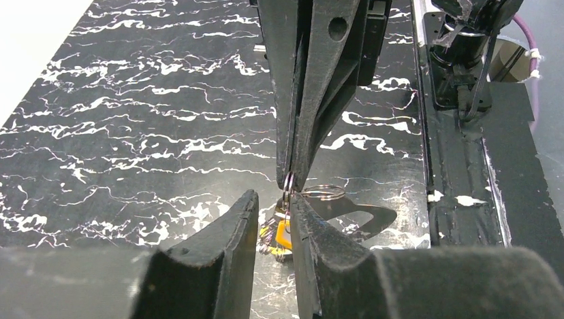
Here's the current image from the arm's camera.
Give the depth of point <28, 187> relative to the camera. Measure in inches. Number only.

17.3

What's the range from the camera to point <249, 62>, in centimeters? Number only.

50.4

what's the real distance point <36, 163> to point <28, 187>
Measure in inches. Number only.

1.7

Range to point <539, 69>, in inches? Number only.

16.2

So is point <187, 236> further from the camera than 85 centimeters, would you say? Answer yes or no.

no

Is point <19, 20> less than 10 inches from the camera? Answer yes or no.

no

